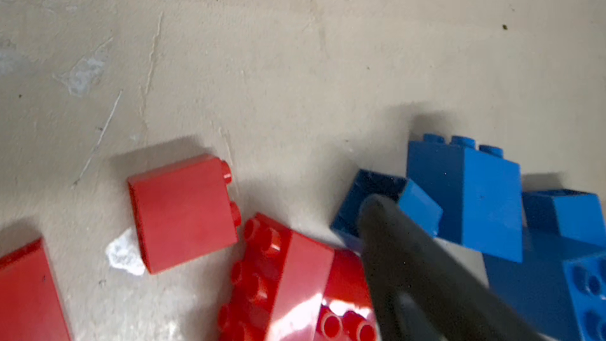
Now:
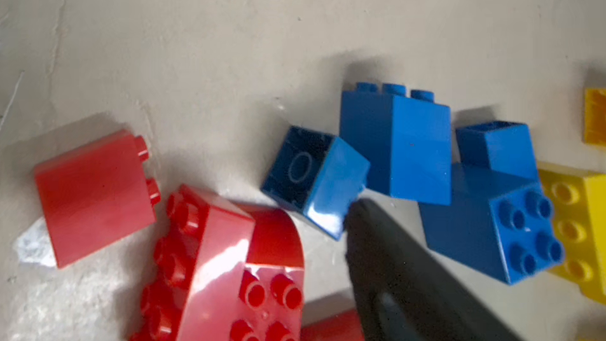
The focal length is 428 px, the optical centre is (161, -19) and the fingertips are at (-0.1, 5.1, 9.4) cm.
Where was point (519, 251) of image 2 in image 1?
[595, 318]
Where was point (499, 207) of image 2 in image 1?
[573, 271]
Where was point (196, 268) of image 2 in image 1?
[279, 289]
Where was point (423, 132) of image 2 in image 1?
[493, 186]
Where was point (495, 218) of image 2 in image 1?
[569, 281]
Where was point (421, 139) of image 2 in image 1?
[491, 193]
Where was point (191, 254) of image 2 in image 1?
[271, 276]
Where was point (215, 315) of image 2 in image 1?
[295, 339]
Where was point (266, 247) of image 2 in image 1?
[340, 281]
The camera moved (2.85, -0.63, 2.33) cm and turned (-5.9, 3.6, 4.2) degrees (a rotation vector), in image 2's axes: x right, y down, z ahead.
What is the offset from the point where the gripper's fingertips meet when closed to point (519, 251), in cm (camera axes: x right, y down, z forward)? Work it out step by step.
In image 1: (595, 318)
Lens distortion: small, but non-square pixels can throw off triangulation
Estimated depth ≈ 17.5 cm
Right of the camera ≈ 14.7 cm
Down from the camera ≈ 10.4 cm
From the fingertips = (right, down, depth) - fingertips = (14.7, 10.4, 17.5) - (-0.1, 5.1, 9.4) = (14.8, 5.3, 8.1) cm
Would the fingertips close on that exact spot? no
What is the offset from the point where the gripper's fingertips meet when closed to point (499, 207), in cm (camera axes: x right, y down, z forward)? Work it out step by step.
In image 1: (573, 271)
Lens distortion: small, but non-square pixels can throw off triangulation
Estimated depth ≈ 18.0 cm
Right of the camera ≈ 14.3 cm
Down from the camera ≈ 8.9 cm
From the fingertips = (right, down, depth) - fingertips = (14.3, 8.9, 18.0) - (-0.1, 5.1, 9.4) = (14.4, 3.8, 8.6) cm
Would the fingertips close on that exact spot? no
